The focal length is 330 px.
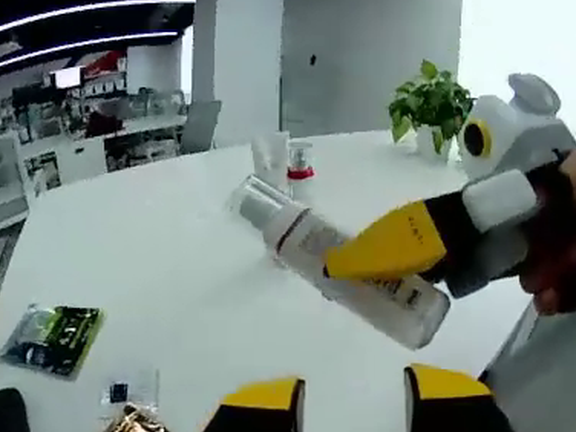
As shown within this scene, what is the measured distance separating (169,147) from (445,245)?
3.22m

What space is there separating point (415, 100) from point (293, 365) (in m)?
1.04

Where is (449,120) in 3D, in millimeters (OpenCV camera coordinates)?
(565, -352, 1019)

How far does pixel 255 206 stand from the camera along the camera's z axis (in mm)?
172

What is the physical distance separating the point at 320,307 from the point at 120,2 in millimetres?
5479

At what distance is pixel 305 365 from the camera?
308mm

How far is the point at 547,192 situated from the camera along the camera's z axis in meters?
0.12

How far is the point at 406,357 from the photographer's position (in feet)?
1.00

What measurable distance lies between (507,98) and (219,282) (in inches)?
100.93

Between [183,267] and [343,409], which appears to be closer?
[343,409]

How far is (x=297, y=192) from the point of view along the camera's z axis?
0.48 m

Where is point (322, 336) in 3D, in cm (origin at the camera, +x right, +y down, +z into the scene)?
(3.5, 13.6, 34.7)

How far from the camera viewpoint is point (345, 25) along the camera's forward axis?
3.02 meters

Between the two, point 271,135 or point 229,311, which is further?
point 271,135

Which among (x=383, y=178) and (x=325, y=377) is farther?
(x=383, y=178)

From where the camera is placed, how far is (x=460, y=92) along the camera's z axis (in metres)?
1.01

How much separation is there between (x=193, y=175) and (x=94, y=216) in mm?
354

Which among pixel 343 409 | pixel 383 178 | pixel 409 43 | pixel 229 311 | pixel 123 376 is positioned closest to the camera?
pixel 343 409

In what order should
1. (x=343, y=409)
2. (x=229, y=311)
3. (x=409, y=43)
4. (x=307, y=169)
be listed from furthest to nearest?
(x=409, y=43) > (x=307, y=169) > (x=229, y=311) > (x=343, y=409)

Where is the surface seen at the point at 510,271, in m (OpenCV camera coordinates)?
(0.132, 0.034, 0.159)

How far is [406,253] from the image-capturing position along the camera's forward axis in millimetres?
124

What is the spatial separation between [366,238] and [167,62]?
6.26 metres

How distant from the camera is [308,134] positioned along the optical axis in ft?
12.53
